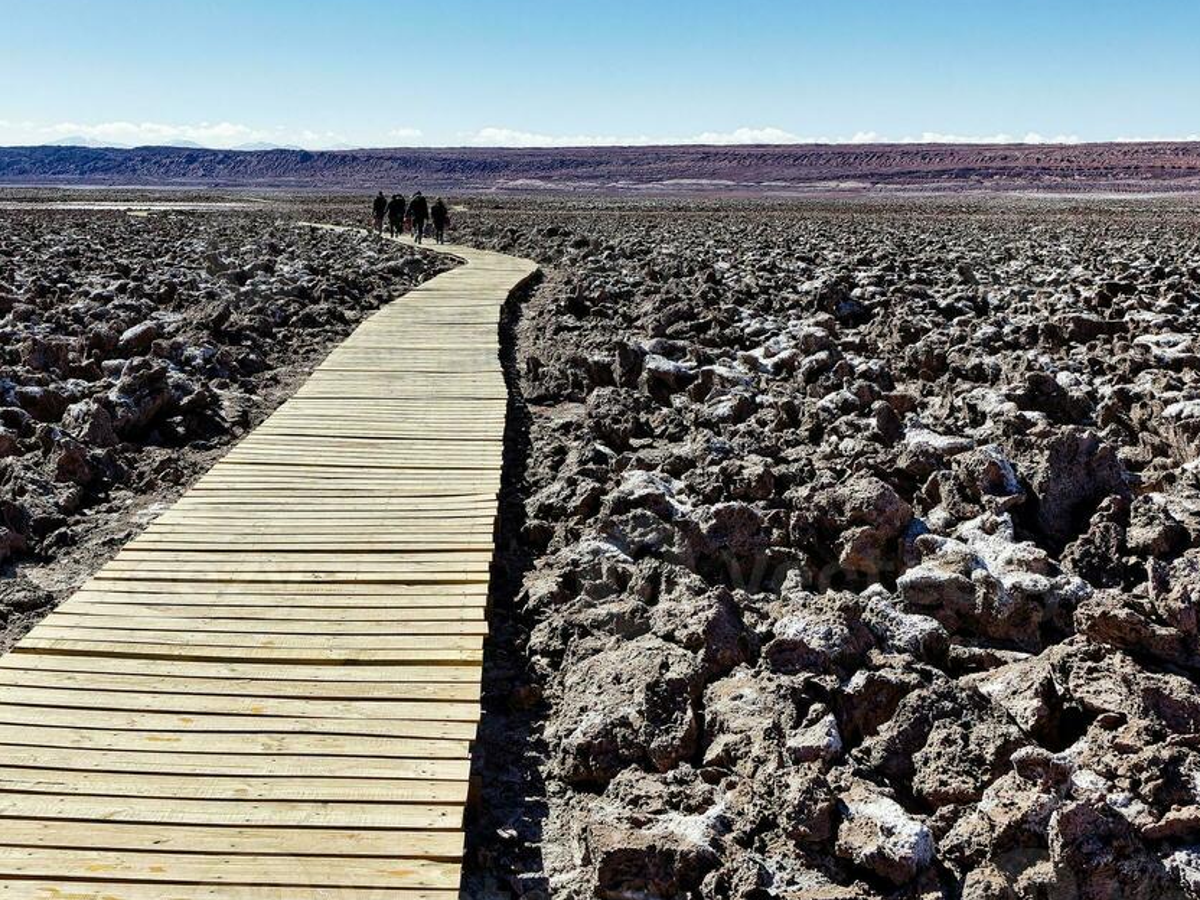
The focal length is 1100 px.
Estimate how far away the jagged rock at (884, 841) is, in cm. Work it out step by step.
Endpoints: (840, 799), (933, 850)
Real size ≈ 30.7 cm
Size in pixels = sqrt((933 - 840)^2 + (850 - 799)^2) = 106 px
Distance = focal length * real size / size in pixels = 1100 * 30.7 / 106 = 318.6 cm
